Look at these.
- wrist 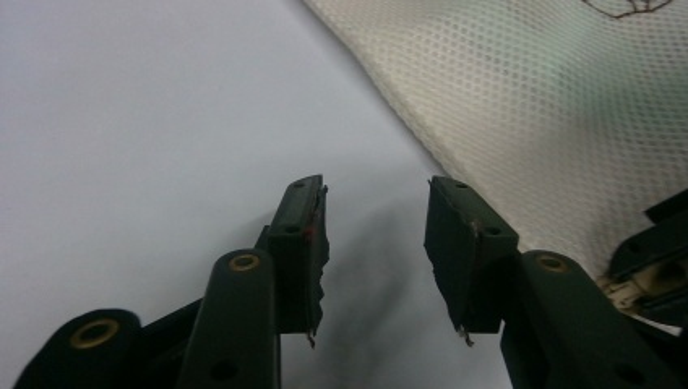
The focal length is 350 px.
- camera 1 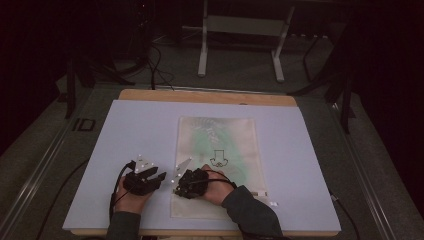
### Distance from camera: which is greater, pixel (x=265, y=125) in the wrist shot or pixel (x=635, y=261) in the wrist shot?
Pixel (x=265, y=125) in the wrist shot.

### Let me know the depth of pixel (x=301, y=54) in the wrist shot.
6.7 inches.

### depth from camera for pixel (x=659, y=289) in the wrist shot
4.4 inches.

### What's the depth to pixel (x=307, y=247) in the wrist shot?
3.0 inches.

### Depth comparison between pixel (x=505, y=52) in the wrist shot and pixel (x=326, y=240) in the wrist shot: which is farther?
Pixel (x=505, y=52) in the wrist shot.

